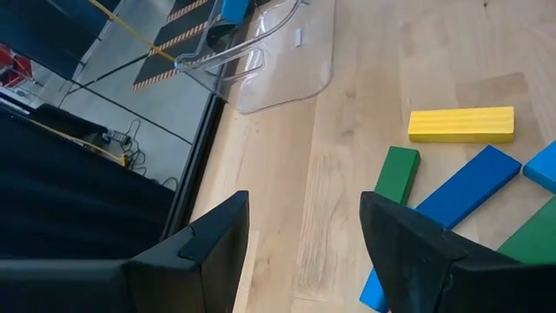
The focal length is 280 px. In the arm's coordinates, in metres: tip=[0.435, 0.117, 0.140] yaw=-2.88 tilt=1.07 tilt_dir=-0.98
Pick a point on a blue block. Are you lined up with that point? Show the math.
Blue block: pixel (539, 169)
Going straight down, the gripper lands at: (390, 281)
Gap right in the image ≈ 0.112 m
Gap up in the image ≈ 0.054 m
Image right, in the arm's axes = (cos(yaw), sin(yaw)) = (cos(-2.88), sin(-2.88)) = (-0.966, -0.259)
Image up, in the arm's axes = (-sin(yaw), cos(yaw)) = (0.259, -0.966)
Move = gap right · image right + gap up · image up = 0.112 · (-0.966, -0.259) + 0.054 · (0.259, -0.966) = (-0.094, -0.081) m
Target = tip + move = (0.435, 0.117) + (-0.094, -0.081) = (0.341, 0.036) m
Length of the move = √((-0.094)² + (-0.081)²) = 0.124 m
Lined up (within 0.02 m)? 0.124 ≥ 0.02, so no
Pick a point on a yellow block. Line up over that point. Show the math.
Yellow block: pixel (475, 125)
Going straight down, the gripper lands at: (390, 281)
Gap right in the image ≈ 0.091 m
Gap up in the image ≈ 0.100 m
Image right, in the arm's axes = (cos(yaw), sin(yaw)) = (cos(-2.88), sin(-2.88)) = (-0.966, -0.259)
Image up, in the arm's axes = (-sin(yaw), cos(yaw)) = (0.259, -0.966)
Move = gap right · image right + gap up · image up = 0.091 · (-0.966, -0.259) + 0.100 · (0.259, -0.966) = (-0.062, -0.120) m
Target = tip + move = (0.435, 0.117) + (-0.062, -0.120) = (0.373, -0.003) m
Length of the move = √((-0.062)² + (-0.120)²) = 0.135 m
Lined up before the move (within 0.02 m)? 0.135 ≥ 0.02, so no
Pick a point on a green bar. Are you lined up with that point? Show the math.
Green bar: pixel (400, 166)
Going straight down, the gripper lands at: (390, 281)
Gap right in the image ≈ 0.030 m
Gap up in the image ≈ 0.083 m
Image right, in the arm's axes = (cos(yaw), sin(yaw)) = (cos(-2.88), sin(-2.88)) = (-0.966, -0.259)
Image up, in the arm's axes = (-sin(yaw), cos(yaw)) = (0.259, -0.966)
Move = gap right · image right + gap up · image up = 0.030 · (-0.966, -0.259) + 0.083 · (0.259, -0.966) = (-0.007, -0.088) m
Target = tip + move = (0.435, 0.117) + (-0.007, -0.088) = (0.428, 0.029) m
Length of the move = √((-0.007)² + (-0.088)²) = 0.088 m
Lined up (within 0.02 m)? 0.088 ≥ 0.02, so no
